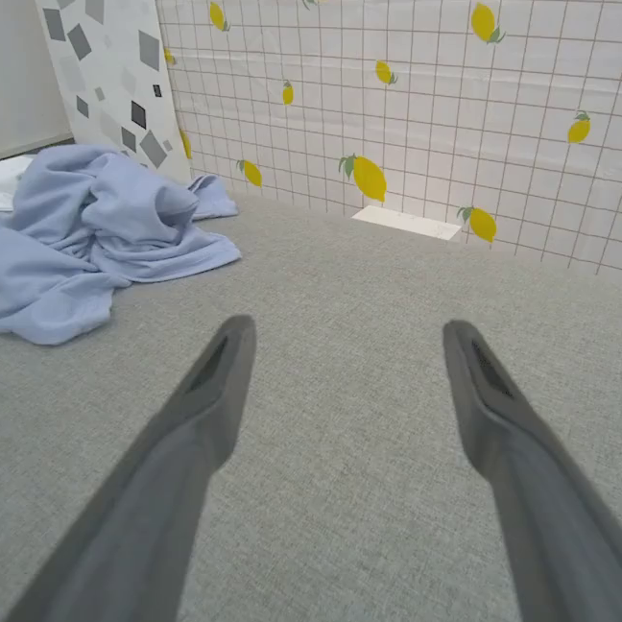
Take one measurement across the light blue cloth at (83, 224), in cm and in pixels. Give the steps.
Real size ≈ 12.0 cm
Edge pixels: (47, 148), (114, 289)
Size in pixels = sqrt((114 - 47)^2 + (289 - 148)^2) = 156 px
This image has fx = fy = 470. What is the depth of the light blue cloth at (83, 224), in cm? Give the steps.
Depth = focal length * real size / size in pixels = 470 * 12.0 / 156 = 36.2 cm
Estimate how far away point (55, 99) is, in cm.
179.9
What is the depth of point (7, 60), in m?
1.633
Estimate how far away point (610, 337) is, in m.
0.297
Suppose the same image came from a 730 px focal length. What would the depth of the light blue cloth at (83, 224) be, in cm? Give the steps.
Depth = focal length * real size / size in pixels = 730 * 12.0 / 156 = 56.2 cm
